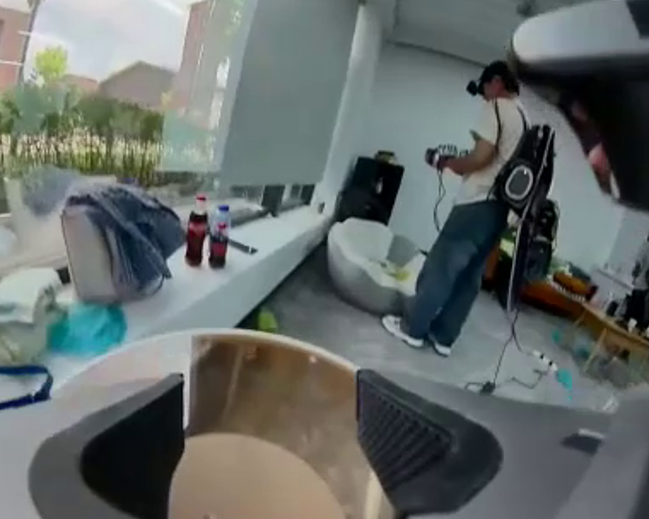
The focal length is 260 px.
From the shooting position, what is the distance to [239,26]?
0.68 metres

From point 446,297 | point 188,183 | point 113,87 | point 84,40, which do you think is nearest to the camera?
point 84,40

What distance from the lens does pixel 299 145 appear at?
1.59m

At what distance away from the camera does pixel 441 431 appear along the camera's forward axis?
0.215ft

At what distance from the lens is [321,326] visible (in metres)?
1.40

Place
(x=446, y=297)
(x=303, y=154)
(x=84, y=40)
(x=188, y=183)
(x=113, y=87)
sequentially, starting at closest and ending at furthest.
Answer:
(x=84, y=40)
(x=113, y=87)
(x=188, y=183)
(x=446, y=297)
(x=303, y=154)

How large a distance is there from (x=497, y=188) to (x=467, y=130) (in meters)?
2.35

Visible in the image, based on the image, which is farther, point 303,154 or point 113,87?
point 303,154

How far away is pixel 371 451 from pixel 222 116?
100.2 centimetres

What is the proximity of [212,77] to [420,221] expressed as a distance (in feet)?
9.89

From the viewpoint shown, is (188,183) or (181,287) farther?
(188,183)

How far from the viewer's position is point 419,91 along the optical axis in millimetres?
2895

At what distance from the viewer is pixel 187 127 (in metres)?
0.69

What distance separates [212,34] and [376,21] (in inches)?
97.83

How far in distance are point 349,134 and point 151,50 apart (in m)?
2.17

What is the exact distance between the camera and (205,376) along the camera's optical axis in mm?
451

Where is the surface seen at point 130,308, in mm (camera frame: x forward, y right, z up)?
(497, -451, -122)

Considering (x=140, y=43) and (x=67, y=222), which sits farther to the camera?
(x=140, y=43)

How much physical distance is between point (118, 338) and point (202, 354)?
17.6 cm

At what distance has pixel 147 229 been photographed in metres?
0.50

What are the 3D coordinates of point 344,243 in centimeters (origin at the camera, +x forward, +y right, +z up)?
(176.3, 13.5, 10.9)

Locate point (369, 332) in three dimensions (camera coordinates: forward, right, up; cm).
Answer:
(150.3, 27.0, -42.2)

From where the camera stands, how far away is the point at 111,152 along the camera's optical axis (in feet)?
1.63
